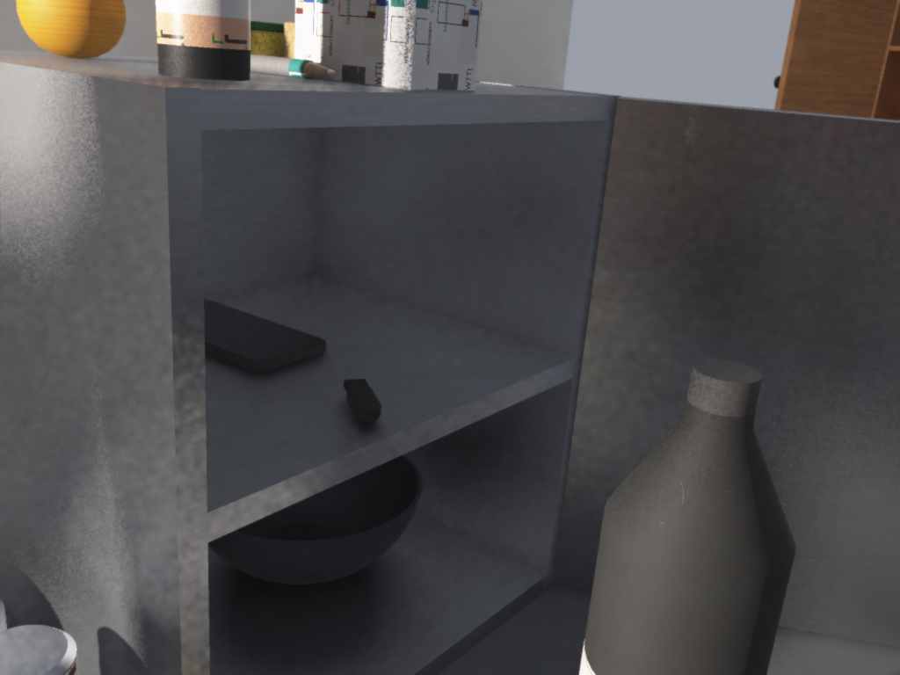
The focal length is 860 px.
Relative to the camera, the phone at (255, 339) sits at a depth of 25 in.
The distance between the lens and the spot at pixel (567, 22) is 226 in.
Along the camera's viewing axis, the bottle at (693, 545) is 15 in out.
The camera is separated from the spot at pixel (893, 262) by 24 in.
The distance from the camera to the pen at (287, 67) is 20 in.
